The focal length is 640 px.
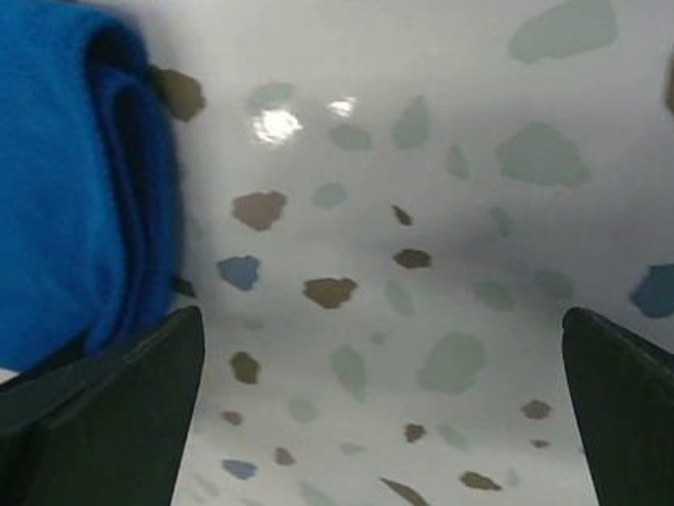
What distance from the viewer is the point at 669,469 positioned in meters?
0.091

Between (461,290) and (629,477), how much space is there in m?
0.065

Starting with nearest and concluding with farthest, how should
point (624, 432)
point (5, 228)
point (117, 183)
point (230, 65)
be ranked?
point (624, 432)
point (230, 65)
point (117, 183)
point (5, 228)

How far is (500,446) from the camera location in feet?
0.601

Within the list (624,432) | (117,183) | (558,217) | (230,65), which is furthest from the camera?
(117,183)

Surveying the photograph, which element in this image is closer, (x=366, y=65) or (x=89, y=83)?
(x=366, y=65)

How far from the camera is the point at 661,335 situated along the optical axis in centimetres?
14.0

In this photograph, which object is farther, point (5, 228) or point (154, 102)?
point (5, 228)

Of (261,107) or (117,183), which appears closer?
(261,107)

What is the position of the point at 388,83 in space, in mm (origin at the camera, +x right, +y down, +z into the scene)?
(12, -38, 143)

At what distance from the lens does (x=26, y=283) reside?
0.253 m

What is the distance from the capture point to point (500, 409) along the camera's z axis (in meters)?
0.176

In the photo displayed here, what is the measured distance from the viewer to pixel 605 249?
5.36 inches

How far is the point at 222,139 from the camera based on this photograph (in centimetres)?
17.6

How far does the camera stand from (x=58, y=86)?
181mm

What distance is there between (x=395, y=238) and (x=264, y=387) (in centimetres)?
8.9

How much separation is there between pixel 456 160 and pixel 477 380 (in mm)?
65

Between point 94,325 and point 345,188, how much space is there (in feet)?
0.372

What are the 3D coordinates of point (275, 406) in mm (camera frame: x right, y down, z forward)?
(-21, 54, 227)

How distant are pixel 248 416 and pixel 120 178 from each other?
103 millimetres

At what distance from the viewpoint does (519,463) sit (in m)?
0.182

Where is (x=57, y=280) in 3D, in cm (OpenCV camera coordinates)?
(-10.2, 1.0, 24.1)

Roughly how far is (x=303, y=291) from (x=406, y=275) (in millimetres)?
37
